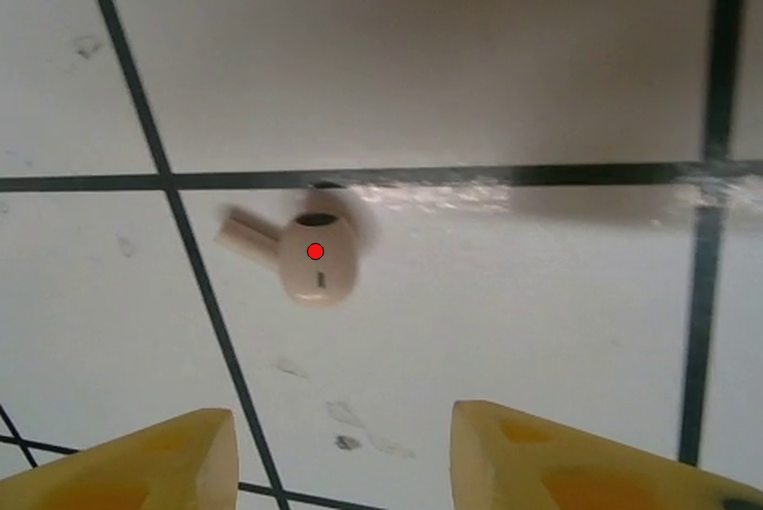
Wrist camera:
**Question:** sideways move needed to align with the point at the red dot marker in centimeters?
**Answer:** About 0.4 centimeters to the left.

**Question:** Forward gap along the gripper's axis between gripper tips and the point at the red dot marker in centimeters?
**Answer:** Estimated 3.5 centimeters.

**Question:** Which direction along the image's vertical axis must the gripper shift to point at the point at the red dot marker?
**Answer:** Up.

